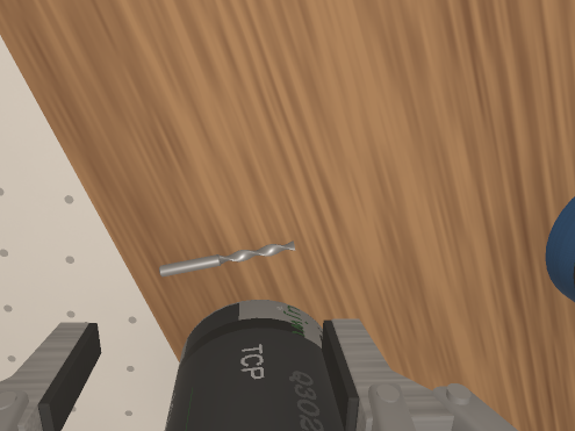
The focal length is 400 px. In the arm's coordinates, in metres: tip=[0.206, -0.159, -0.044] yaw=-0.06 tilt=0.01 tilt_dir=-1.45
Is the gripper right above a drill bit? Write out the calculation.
Drill bit: pixel (221, 259)
Where the gripper would land: (220, 264)
Gap right in the image: about 0.001 m
Gap up in the image: about 0.002 m
Image right, in the arm's axes = (cos(yaw), sin(yaw)) = (cos(-0.06), sin(-0.06)) = (0.998, -0.060)
Image up, in the arm's axes = (-sin(yaw), cos(yaw)) = (0.060, 0.998)
Move = gap right * image right + gap up * image up = 0.001 * (0.998, -0.060) + 0.002 * (0.060, 0.998) = (0.001, 0.002) m
Target = tip + move = (0.206, -0.159) + (0.001, 0.002) = (0.207, -0.157) m
Length of the move = sqrt(0.001^2 + 0.002^2) = 0.002 m
Lined up (within 0.02 m)? 0.002 < 0.02, so yes
